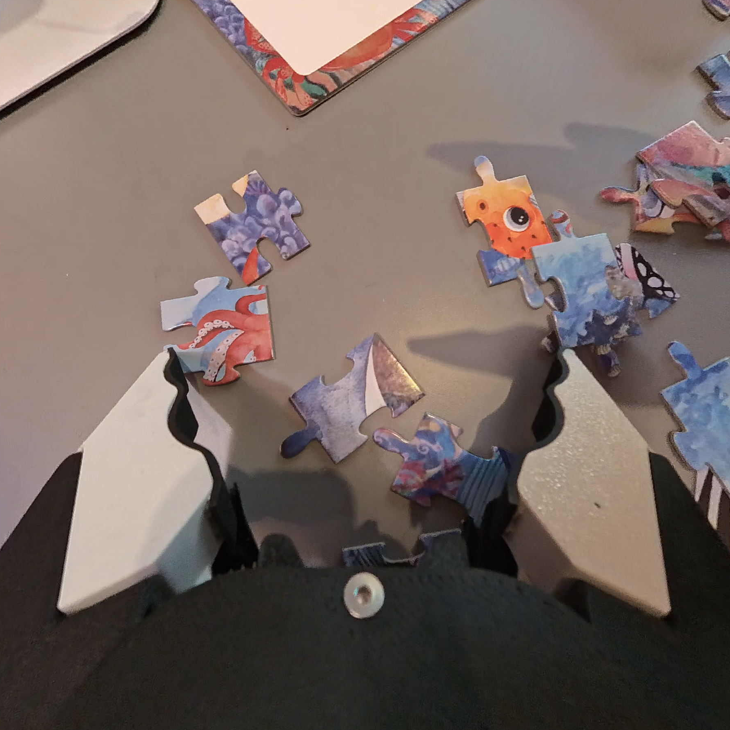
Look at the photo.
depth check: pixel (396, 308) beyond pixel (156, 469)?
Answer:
Yes
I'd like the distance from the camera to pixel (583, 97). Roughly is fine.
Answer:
Close to 16cm.
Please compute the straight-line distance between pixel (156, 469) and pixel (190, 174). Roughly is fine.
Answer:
About 15cm.
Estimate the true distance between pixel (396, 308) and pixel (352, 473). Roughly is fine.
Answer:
Around 7cm.
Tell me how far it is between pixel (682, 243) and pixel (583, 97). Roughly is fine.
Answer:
Approximately 8cm.
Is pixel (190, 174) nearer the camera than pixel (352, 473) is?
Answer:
No
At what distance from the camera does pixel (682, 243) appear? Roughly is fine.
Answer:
About 15cm.
